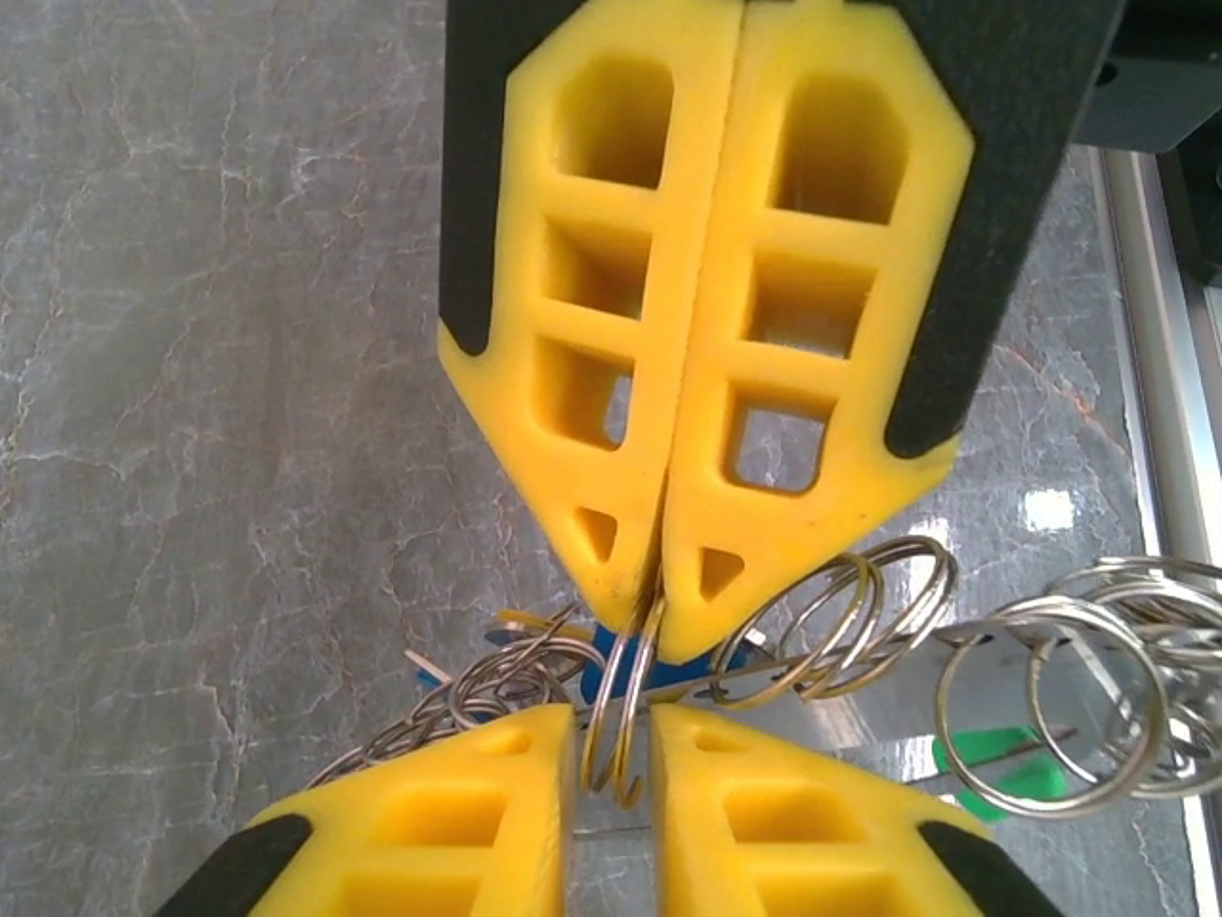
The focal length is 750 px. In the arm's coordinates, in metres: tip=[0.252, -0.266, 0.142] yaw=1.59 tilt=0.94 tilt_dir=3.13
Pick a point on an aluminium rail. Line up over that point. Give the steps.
Aluminium rail: pixel (1165, 383)
Spot straight below the gripper: (599, 802)
Error right in the picture ≈ 0.210 m
Error up in the picture ≈ 0.142 m
Picture right, in the arm's axes = (cos(yaw), sin(yaw)) = (cos(1.59), sin(1.59)) = (-0.019, 1.000)
Picture up, in the arm's axes = (-sin(yaw), cos(yaw)) = (-1.000, -0.019)
Move = error right · picture right + error up · picture up = 0.210 · (-0.019, 1.000) + 0.142 · (-1.000, -0.019) = (-0.146, 0.207) m
Target = tip + move = (0.252, -0.266) + (-0.146, 0.207) = (0.106, -0.059) m
Distance to move = √((-0.146)² + 0.207²) = 0.253 m
Lined up before moving (within 0.02 m)? 0.253 ≥ 0.02, so no
